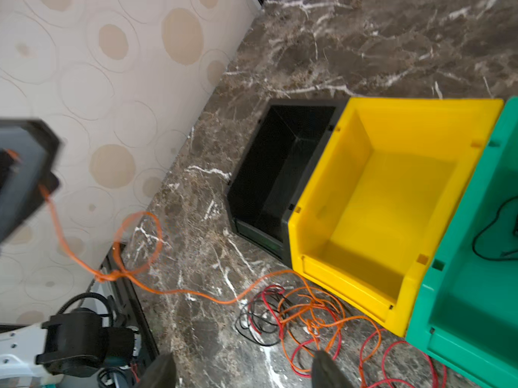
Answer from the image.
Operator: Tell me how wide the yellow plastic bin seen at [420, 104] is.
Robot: Maybe 119 millimetres.
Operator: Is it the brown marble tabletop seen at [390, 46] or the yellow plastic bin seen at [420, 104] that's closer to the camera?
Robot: It's the yellow plastic bin.
